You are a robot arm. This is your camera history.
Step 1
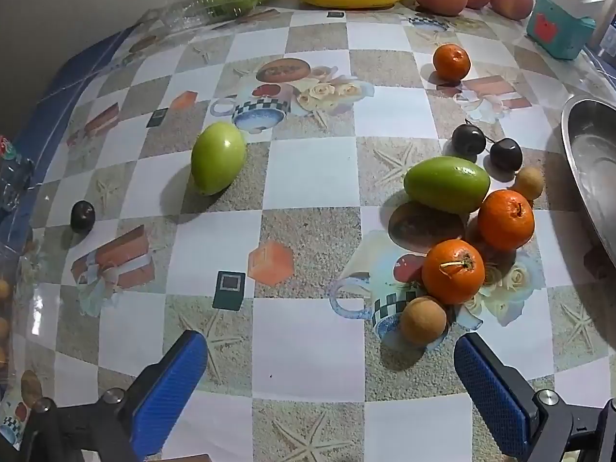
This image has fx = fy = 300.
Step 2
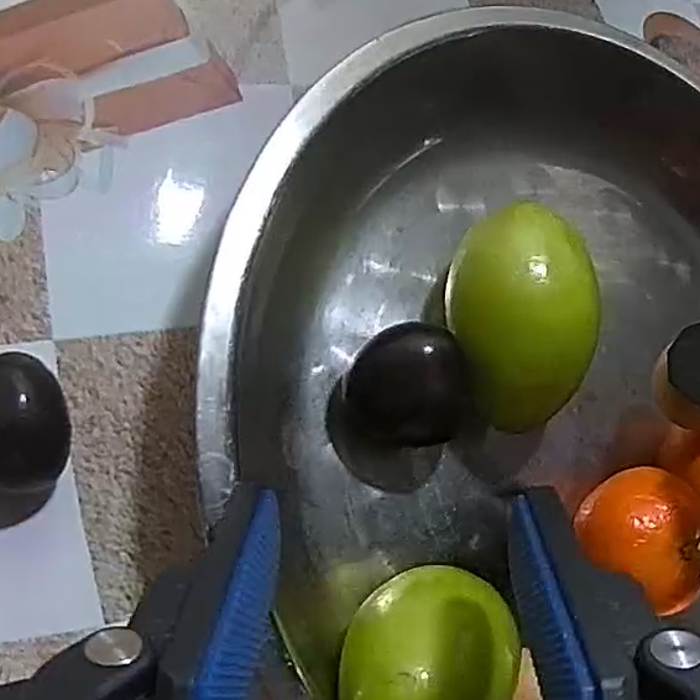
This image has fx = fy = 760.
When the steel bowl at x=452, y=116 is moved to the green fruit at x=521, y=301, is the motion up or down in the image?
down
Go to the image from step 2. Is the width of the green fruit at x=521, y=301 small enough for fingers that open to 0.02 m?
No.
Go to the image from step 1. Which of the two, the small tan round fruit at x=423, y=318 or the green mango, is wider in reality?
green mango
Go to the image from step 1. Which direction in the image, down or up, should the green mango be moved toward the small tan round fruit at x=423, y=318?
down
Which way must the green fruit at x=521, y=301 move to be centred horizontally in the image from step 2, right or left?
left
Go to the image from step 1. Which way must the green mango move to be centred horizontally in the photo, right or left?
left
